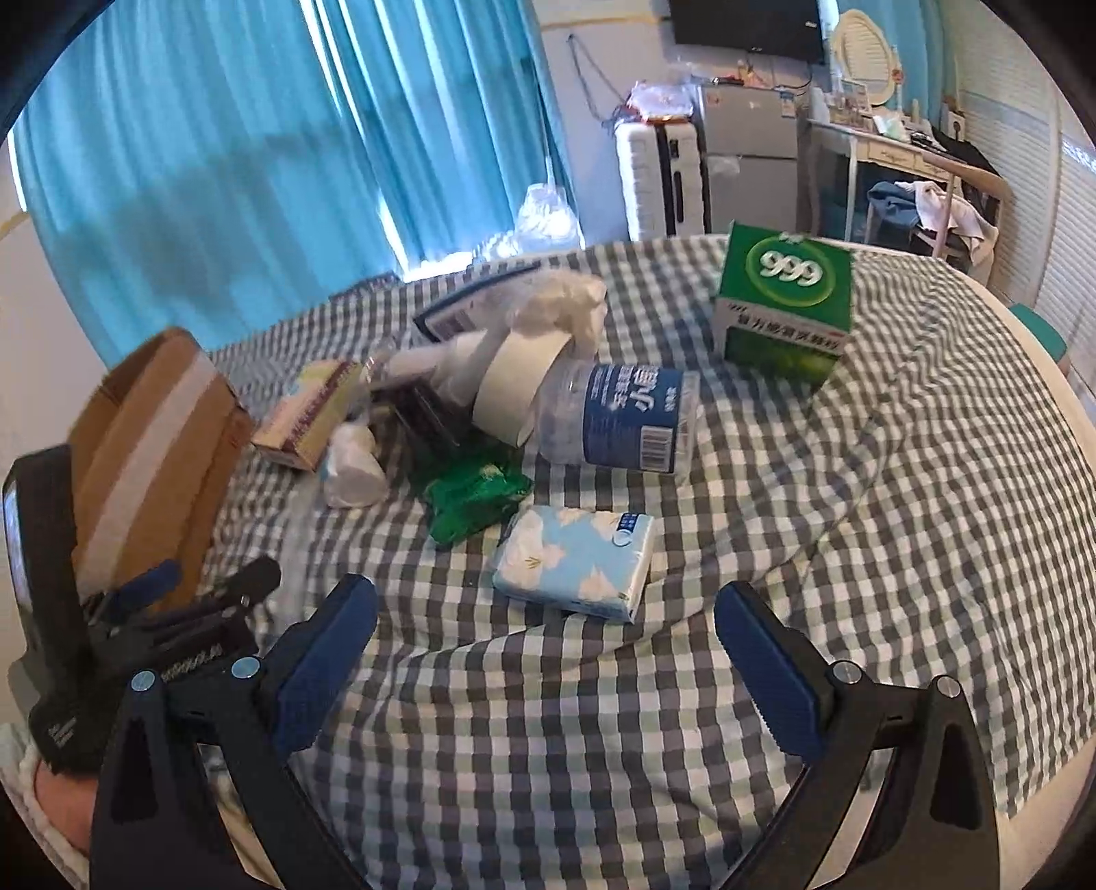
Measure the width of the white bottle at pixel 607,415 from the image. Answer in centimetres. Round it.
roughly 6 cm

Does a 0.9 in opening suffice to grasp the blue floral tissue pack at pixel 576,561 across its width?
No

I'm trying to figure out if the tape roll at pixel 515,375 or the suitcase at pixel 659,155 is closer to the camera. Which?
The tape roll, by the look of it.

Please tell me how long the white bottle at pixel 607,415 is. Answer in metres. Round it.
It's about 0.09 m long.

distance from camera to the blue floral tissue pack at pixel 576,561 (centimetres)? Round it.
The depth is 21 cm.

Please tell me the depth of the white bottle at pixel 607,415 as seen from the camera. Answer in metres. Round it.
Its depth is about 0.22 m.

